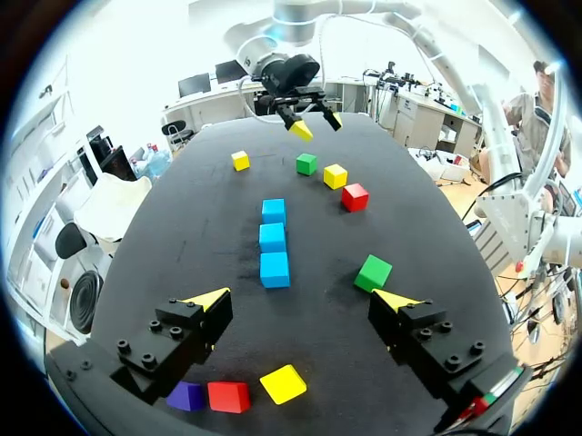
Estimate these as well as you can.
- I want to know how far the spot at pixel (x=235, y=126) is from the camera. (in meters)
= 0.614
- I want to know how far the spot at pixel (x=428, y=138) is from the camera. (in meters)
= 1.576
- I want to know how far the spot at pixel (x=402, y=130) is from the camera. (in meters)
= 1.712
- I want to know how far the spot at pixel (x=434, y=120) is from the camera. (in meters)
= 1.421
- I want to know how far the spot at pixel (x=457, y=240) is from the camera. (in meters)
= 0.246
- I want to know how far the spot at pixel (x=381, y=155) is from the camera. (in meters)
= 0.426
